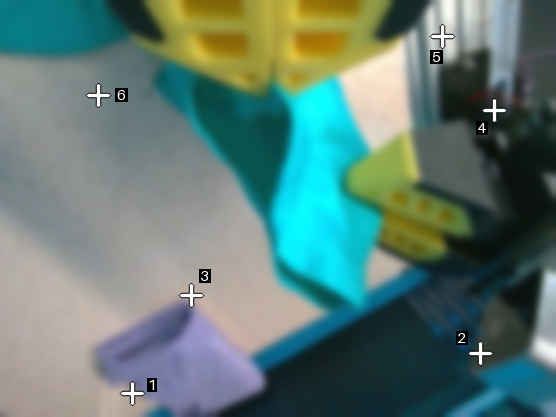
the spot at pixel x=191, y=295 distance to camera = 48.3 cm
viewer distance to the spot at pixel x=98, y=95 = 32.0 cm
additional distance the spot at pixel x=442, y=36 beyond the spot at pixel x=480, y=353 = 25.1 cm
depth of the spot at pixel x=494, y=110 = 44.0 cm
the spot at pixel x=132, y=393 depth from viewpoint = 54.7 cm
